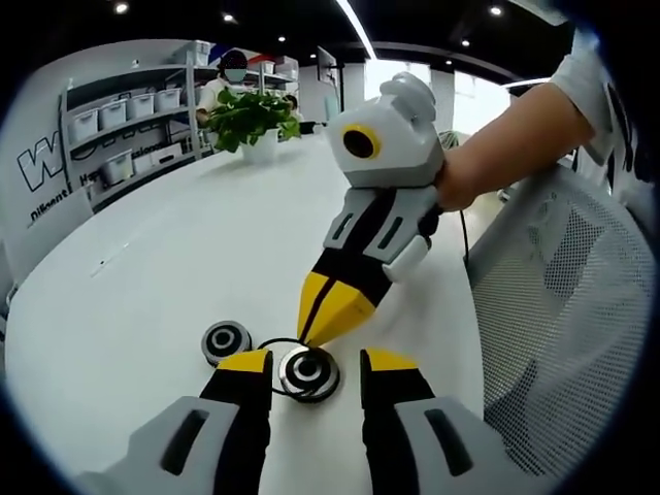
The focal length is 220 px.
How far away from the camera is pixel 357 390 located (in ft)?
0.448

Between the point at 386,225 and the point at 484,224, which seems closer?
the point at 386,225

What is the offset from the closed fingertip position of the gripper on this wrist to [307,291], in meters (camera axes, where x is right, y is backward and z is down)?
(-0.016, -0.032, -0.031)

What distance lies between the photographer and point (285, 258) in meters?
0.267

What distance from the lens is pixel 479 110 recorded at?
3.548 metres

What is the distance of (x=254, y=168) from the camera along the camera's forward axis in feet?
2.197

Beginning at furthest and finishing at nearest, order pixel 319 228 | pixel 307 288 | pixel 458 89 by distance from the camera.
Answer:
1. pixel 458 89
2. pixel 319 228
3. pixel 307 288

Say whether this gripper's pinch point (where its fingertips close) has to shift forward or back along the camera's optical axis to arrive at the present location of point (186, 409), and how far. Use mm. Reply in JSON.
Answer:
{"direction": "back", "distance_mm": 69}

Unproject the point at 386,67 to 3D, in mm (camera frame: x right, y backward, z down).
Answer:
(1497, -3818, -4550)

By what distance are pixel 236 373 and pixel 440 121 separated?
596.9 cm

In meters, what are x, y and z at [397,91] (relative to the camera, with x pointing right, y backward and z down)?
(0.048, -0.111, -0.107)

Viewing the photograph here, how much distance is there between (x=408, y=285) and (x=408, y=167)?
0.460 feet

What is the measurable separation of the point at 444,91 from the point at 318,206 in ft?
19.259

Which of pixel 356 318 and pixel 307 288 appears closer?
pixel 356 318

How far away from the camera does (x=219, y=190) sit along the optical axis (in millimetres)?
504

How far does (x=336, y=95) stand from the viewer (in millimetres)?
1743

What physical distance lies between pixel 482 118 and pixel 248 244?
6.148 metres

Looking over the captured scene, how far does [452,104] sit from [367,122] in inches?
235.40

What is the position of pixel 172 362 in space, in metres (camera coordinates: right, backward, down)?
(-0.138, -0.142, 0.101)

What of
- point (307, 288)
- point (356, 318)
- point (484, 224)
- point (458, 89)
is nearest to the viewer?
point (356, 318)

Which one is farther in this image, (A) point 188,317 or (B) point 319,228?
(B) point 319,228

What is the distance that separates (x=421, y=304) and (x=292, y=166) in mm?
591

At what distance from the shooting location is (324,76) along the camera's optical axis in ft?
4.928

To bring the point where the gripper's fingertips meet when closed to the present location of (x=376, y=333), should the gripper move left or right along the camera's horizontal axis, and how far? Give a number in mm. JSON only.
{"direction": "right", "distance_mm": 41}

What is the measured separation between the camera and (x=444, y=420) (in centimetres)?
4.6

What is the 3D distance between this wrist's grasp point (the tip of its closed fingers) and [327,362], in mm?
29

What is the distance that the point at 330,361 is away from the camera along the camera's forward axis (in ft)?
0.457
